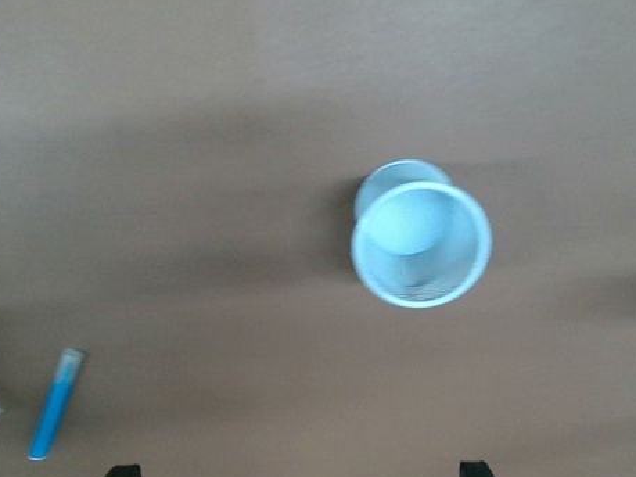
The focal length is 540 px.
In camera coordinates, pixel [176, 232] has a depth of 0.46 meters.
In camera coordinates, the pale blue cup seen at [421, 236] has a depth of 0.45 meters.
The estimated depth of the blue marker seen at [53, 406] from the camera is 0.51 meters.
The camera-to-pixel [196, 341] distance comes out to 0.49 meters.
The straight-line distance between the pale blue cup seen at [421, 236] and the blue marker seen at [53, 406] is 0.38 meters.
